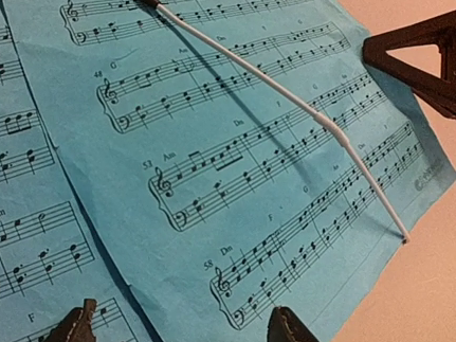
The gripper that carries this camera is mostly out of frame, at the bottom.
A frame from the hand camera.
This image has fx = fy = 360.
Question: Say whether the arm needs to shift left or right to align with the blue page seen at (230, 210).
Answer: Right.

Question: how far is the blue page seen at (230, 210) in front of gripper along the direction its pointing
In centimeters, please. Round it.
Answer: About 6 cm.

